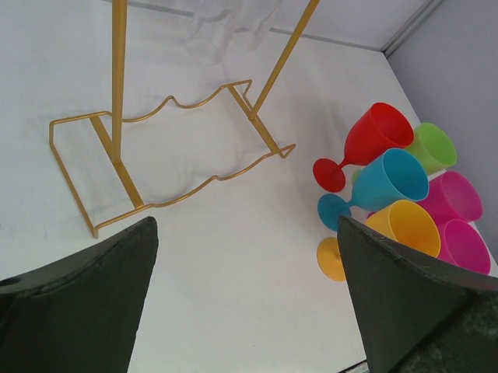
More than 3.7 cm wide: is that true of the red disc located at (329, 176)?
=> Yes.
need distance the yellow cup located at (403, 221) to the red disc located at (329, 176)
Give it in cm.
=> 18.9
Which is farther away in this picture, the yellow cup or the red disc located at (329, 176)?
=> red disc
